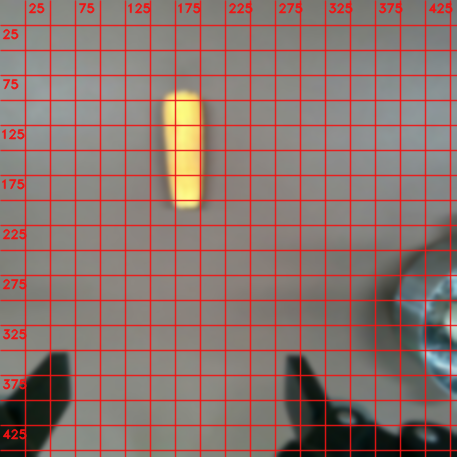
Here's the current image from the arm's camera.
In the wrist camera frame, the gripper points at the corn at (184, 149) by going up.
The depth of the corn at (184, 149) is 19.1 in.
